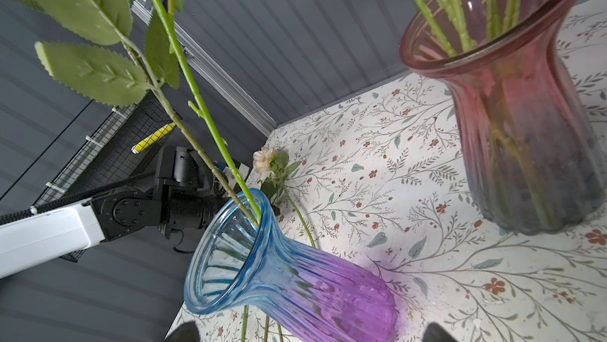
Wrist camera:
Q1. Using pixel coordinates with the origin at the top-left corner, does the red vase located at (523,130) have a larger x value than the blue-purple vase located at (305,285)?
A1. Yes

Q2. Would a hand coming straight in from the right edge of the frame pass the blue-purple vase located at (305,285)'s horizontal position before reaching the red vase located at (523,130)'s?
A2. No

